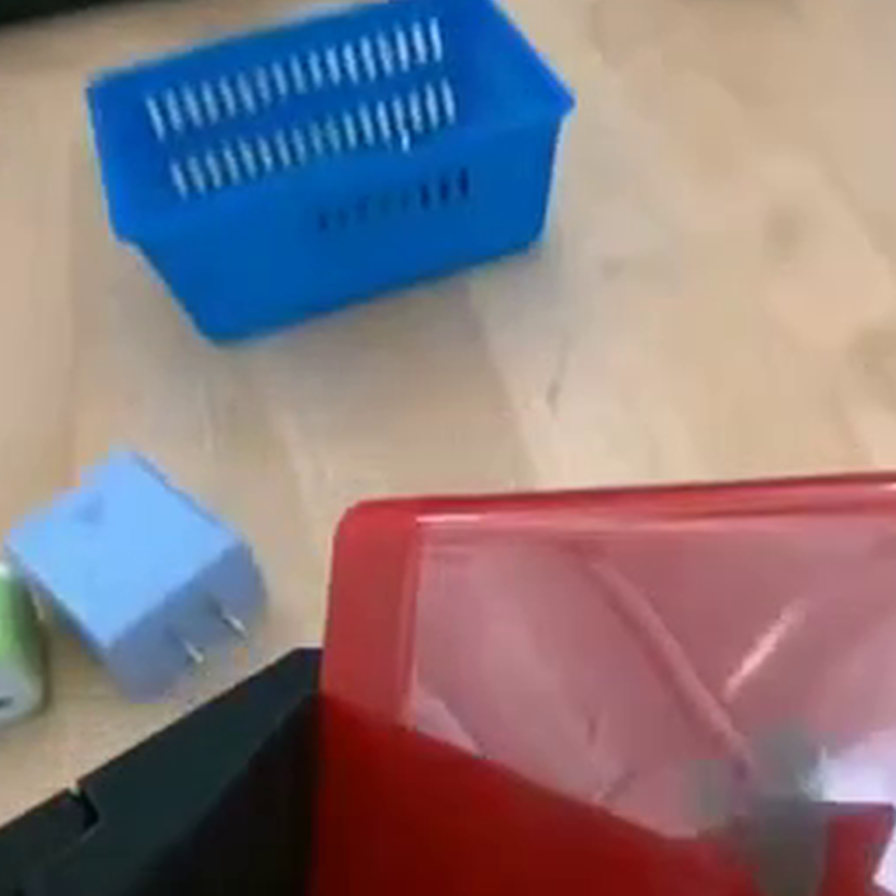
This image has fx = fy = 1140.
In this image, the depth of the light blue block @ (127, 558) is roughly 29cm.
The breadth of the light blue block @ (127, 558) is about 6cm.
